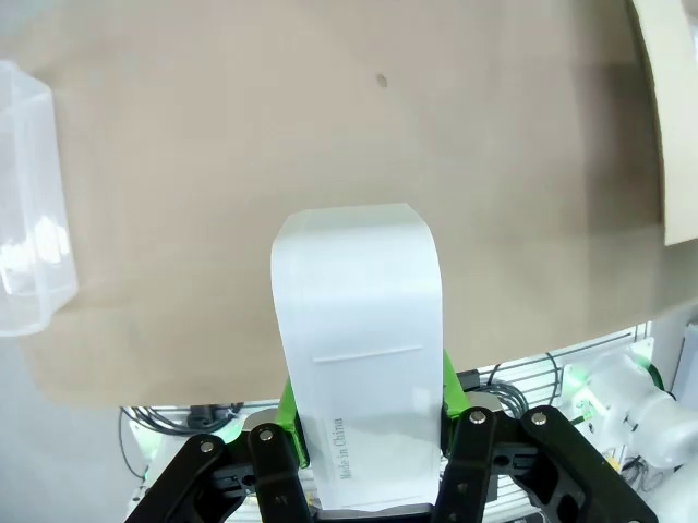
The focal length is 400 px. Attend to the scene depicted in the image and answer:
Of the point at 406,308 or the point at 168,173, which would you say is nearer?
the point at 406,308

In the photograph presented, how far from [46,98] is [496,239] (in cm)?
59.5

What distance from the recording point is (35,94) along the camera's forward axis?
333mm

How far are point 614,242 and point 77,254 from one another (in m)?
0.714

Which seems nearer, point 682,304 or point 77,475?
point 682,304

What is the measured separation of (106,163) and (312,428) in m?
0.448

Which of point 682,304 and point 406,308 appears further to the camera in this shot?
point 682,304

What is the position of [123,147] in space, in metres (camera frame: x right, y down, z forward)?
(-0.272, -0.144, 0.408)

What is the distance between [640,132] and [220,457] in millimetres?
590

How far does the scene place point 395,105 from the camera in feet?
1.337

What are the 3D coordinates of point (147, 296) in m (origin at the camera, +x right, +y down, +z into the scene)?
(-0.252, 0.038, 0.450)

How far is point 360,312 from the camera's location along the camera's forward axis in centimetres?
10.5

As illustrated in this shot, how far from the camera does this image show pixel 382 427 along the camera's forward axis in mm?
118

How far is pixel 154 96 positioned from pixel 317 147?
0.209 metres

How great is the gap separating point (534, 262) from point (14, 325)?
25.45 inches

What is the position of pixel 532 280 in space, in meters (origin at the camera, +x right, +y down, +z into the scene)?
(0.229, 0.017, 0.456)

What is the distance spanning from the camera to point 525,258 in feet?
1.474

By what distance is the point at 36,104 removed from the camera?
0.338 meters

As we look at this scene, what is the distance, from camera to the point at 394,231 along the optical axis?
109mm

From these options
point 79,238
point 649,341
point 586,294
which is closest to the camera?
point 79,238

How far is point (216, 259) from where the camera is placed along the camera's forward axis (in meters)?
0.442

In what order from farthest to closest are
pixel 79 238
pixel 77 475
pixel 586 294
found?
1. pixel 77 475
2. pixel 586 294
3. pixel 79 238

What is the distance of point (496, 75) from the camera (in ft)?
1.313
